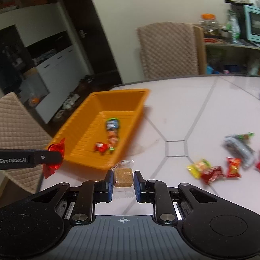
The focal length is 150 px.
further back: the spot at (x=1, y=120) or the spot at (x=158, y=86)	the spot at (x=1, y=120)
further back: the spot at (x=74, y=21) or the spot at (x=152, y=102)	the spot at (x=74, y=21)
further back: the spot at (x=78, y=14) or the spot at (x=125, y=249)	the spot at (x=78, y=14)
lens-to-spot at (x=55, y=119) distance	211.8 centimetres
